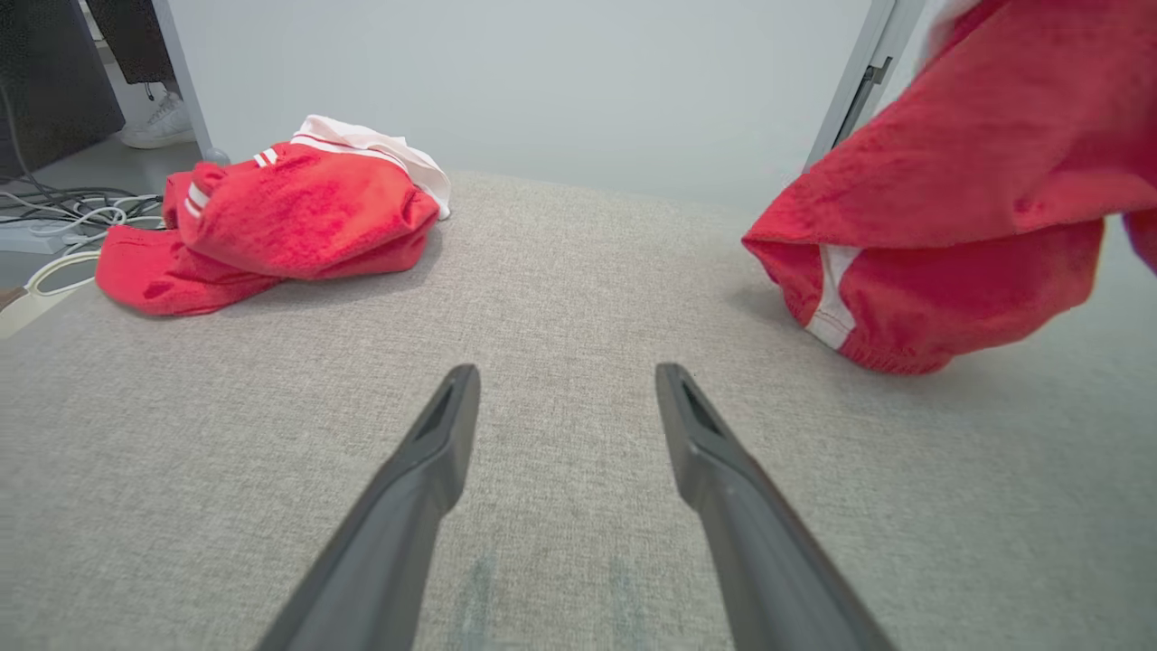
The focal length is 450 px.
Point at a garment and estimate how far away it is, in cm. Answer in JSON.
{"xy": [311, 213], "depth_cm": 21.8}
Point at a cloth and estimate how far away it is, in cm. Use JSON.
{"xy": [926, 242], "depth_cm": 18.9}
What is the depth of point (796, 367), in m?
0.23
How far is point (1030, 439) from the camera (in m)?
0.21
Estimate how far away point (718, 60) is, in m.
0.58
